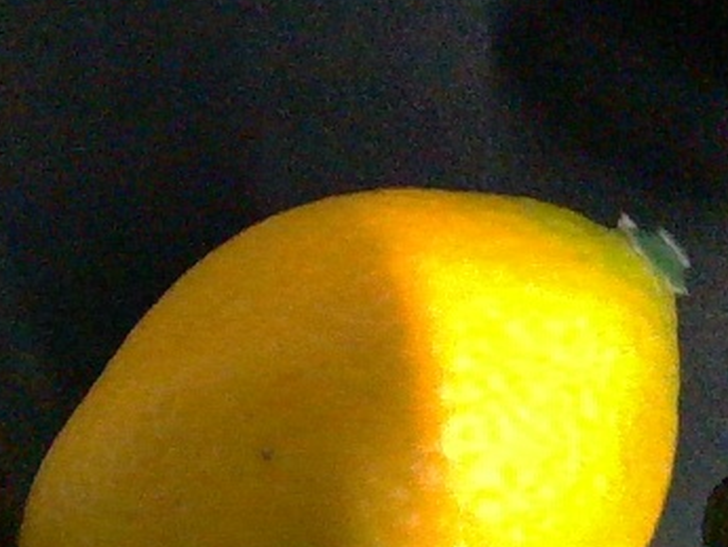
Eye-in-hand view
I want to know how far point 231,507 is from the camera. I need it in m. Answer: 0.073
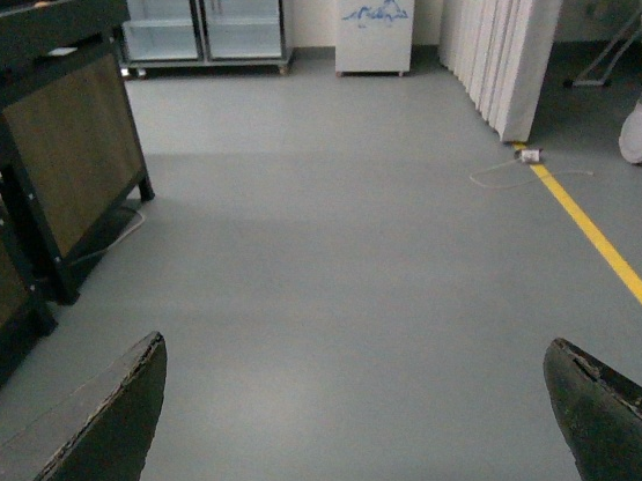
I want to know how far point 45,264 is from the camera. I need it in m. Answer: 1.210
